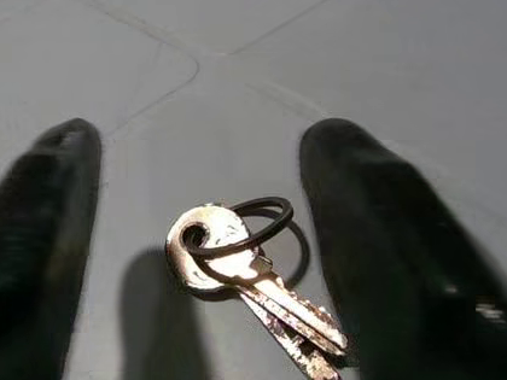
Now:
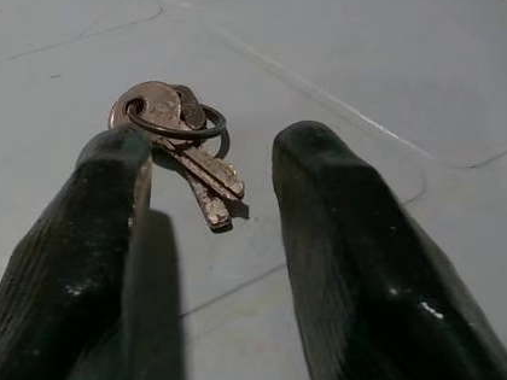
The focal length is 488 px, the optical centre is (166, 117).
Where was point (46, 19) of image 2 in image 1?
[78, 105]
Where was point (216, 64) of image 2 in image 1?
[274, 134]
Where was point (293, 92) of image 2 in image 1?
hidden
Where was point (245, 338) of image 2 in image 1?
out of view
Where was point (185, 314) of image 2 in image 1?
out of view
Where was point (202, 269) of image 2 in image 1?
out of view
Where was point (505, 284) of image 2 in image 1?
out of view
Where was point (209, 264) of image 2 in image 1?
out of view
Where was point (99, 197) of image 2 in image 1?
on the gripper
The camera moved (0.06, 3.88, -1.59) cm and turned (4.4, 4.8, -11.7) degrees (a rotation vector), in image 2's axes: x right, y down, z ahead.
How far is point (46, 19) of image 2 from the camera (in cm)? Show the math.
Same point in image 1: (78, 105)
Lens distortion: small
Without the rotation = (78, 105) rotated by (-4.4, -4.8, 11.7) degrees = (36, 120)
Disparity in y = 120 − 19 = 101 px
Pixels from centre = 120 − 117 = 3 px
Depth = (focal length × move down − pixels from centre × move ahead) ÷ disparity = (488 × 3.88 − 3 × (-1.59)) ÷ 101 = (1893.44 − (-4.77)) ÷ 101 = 1898.21 ÷ 101 = 18.8 cm
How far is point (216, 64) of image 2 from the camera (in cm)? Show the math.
Same point in image 1: (274, 134)
Lens distortion: small
Without the rotation = (274, 134) rotated by (-4.4, -4.8, 11.7) degrees = (223, 188)
Disparity in y = 188 − 64 = 124 px
Pixels from centre = 188 − 117 = 71 px
Depth = (focal length × move down − pixels from centre × move ahead) ÷ disparity = (488 × 3.88 − 71 × (-1.59)) ÷ 124 = (1893.44 − (-112.89)) ÷ 124 = 2006.33 ÷ 124 = 16.2 cm
